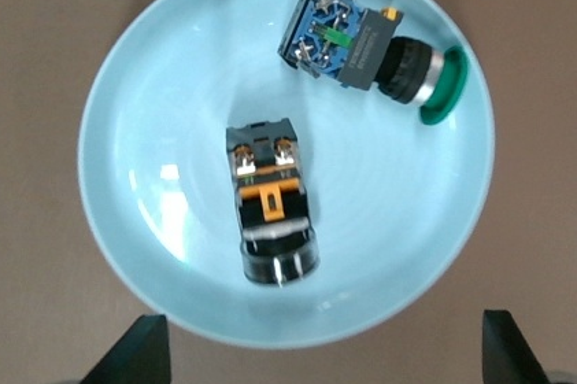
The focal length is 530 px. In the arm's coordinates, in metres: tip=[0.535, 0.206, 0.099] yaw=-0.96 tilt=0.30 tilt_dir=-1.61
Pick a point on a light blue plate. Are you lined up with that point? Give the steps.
Light blue plate: pixel (395, 185)
Where the gripper would land: (299, 227)
Gap right in the image ≈ 0.053 m
Gap up in the image ≈ 0.001 m
Image right, in the arm's axes = (cos(yaw), sin(yaw)) = (cos(-0.96), sin(-0.96)) = (0.574, -0.819)
Image up, in the arm's axes = (-sin(yaw), cos(yaw)) = (0.819, 0.574)
Move = gap right × image right + gap up × image up = 0.053 × (0.574, -0.819) + 0.001 × (0.819, 0.574) = (0.031, -0.043) m
Goal = tip + move = (0.535, 0.206) + (0.031, -0.043) = (0.566, 0.163) m
Length of the move = √(0.031² + (-0.043)²) = 0.053 m
Lined up (within 0.02 m)? 0.053 ≥ 0.02, so no
